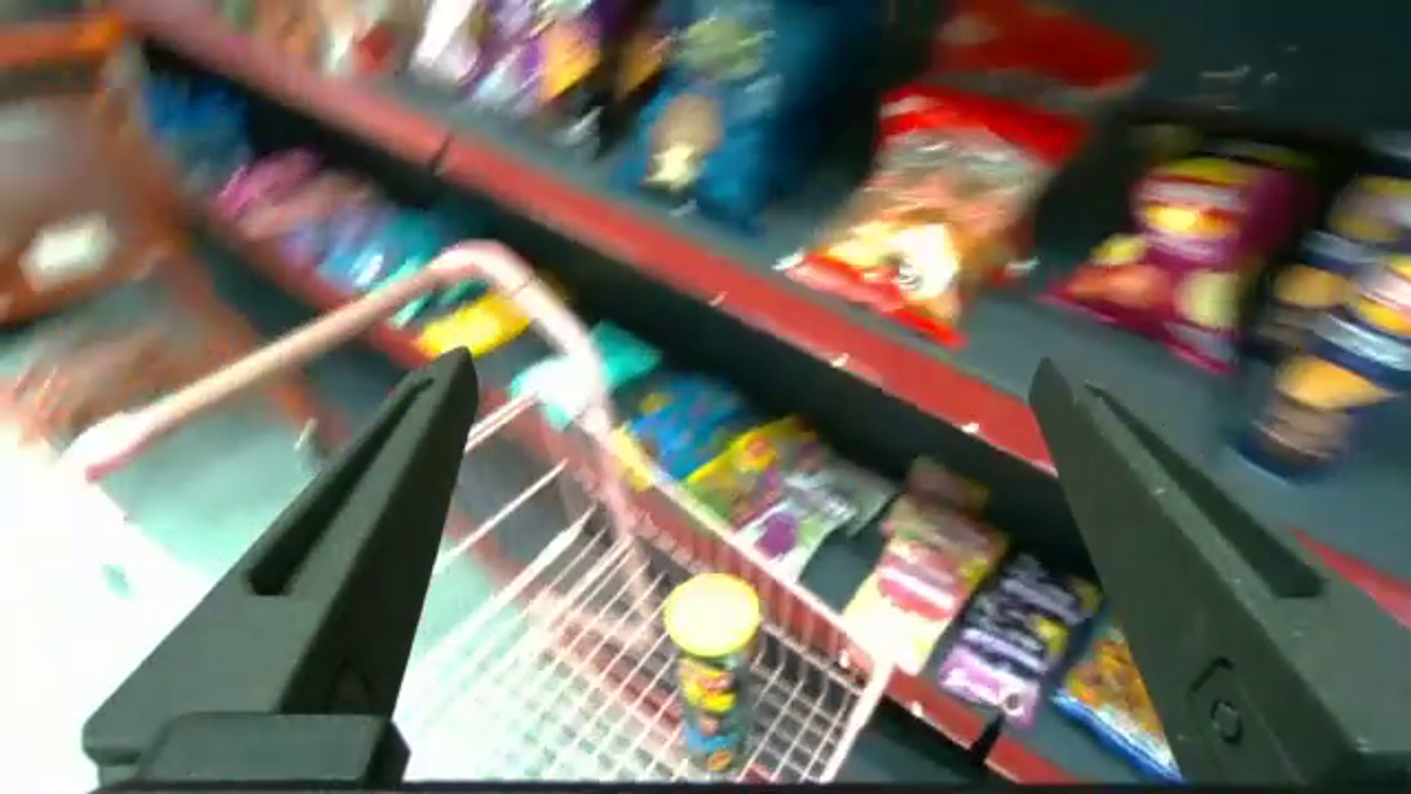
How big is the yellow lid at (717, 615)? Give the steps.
Real span ≈ 7.4 cm
Edges: (664, 615), (761, 615)
Span in the image = 761 − 664 = 97 px
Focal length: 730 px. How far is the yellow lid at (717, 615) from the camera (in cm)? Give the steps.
Depth = focal length × real span / span in the image = 730 × 7.4 / 97 = 55.7 cm
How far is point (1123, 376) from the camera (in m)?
0.63
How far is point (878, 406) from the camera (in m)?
1.06
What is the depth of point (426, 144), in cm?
97.3
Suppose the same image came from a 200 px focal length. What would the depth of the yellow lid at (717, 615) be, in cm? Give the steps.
Depth = focal length × real span / span in the image = 200 × 7.4 / 97 = 15.3 cm
